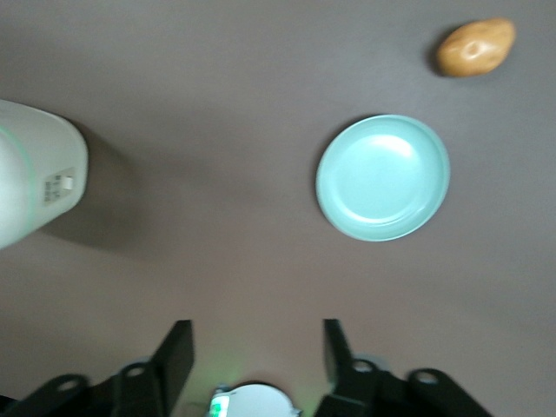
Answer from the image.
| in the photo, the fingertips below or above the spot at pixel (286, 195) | below |
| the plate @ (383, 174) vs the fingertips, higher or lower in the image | higher |
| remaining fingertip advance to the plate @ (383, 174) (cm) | 38 |
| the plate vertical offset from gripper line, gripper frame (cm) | up: 6 |
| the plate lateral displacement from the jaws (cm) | right: 17 |
